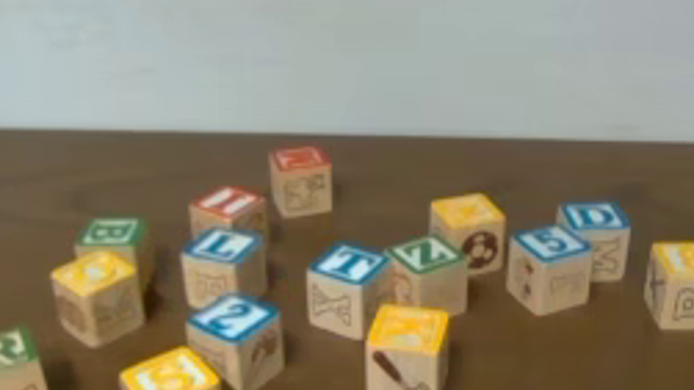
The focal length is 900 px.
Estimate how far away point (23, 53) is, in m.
0.62
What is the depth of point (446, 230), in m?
0.45
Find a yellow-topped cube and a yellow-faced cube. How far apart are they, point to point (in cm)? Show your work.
Yellow-topped cube: at (410, 330), depth ≈ 37.0 cm
Yellow-faced cube: at (170, 385), depth ≈ 34.4 cm
Gap in the image plane ≈ 9.5 cm
Depth gap = 37.0 − 34.4 = 2.6 cm
Distance = √(gap in the image plane² + depth gap²) = √(9.5² + 2.6²) = 9.8 cm
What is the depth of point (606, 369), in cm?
39.8
